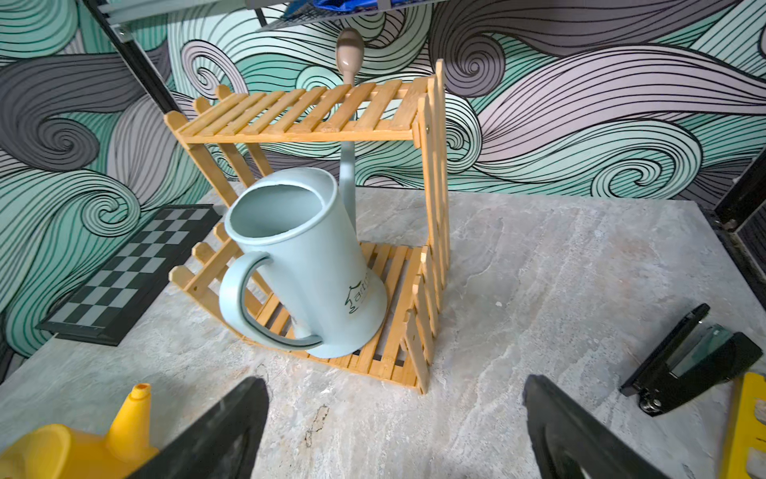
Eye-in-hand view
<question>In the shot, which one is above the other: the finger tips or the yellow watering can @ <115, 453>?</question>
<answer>the finger tips</answer>
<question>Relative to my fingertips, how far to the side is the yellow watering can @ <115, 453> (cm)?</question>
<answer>30.8 centimeters left</answer>
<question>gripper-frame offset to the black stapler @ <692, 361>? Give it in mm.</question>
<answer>339 millimeters right, 165 millimeters down, 151 millimeters forward</answer>
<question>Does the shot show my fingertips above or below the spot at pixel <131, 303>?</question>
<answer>below</answer>
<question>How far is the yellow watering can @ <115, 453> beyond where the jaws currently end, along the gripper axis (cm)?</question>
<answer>10.3 centimeters</answer>
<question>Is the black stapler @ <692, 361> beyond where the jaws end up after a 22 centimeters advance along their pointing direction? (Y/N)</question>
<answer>N</answer>
